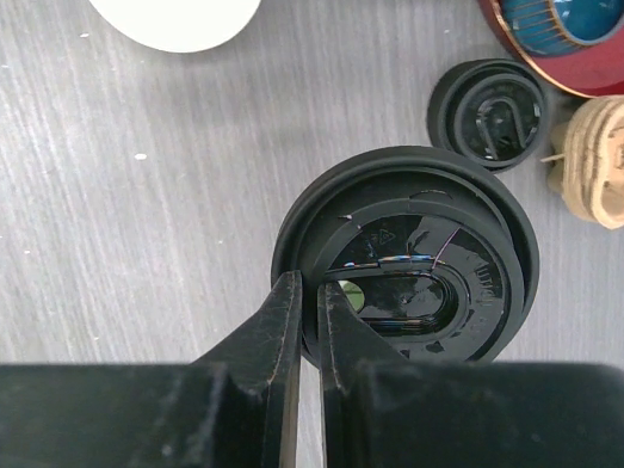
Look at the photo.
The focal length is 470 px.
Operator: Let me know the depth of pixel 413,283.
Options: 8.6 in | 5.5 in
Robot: 5.5 in
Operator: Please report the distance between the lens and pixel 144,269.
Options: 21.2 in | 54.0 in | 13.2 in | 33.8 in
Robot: 13.2 in
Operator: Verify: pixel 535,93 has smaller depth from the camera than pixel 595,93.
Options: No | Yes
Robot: Yes
